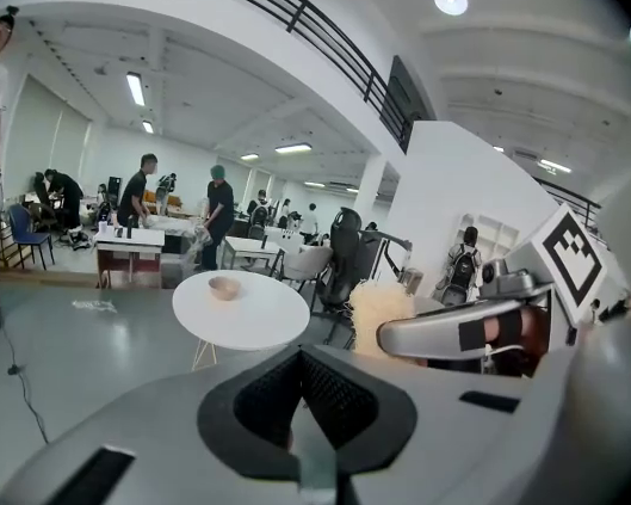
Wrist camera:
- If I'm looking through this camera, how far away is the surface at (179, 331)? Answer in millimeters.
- That's 1028 millimeters.
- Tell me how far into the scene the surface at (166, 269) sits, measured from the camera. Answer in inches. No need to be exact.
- The camera is 72 inches from the surface at (166, 269).
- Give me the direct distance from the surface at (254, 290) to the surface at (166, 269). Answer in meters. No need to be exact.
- It comes to 1.97 meters.
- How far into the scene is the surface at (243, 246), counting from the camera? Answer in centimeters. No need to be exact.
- It's 193 centimeters away.
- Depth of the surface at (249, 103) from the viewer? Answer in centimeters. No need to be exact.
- It's about 239 centimeters away.
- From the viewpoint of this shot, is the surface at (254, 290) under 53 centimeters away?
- no
